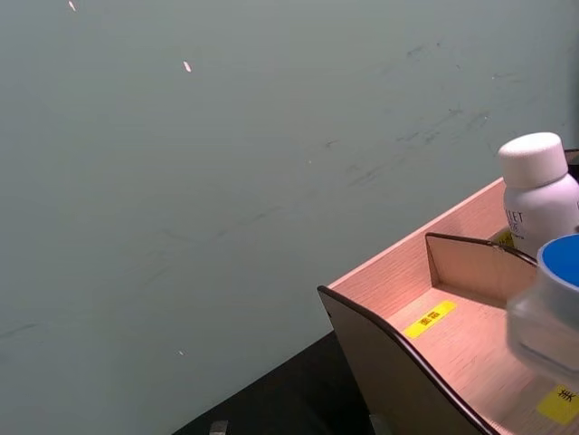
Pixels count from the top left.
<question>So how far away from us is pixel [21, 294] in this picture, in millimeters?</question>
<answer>343 millimeters</answer>
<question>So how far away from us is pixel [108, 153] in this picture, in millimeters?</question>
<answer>350 millimeters</answer>
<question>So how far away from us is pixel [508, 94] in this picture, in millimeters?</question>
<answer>509 millimeters</answer>
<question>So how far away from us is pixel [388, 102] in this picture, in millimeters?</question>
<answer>446 millimeters</answer>
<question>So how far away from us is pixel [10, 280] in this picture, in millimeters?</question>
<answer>338 millimeters</answer>
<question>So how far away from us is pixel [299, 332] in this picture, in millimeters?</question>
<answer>451 millimeters</answer>
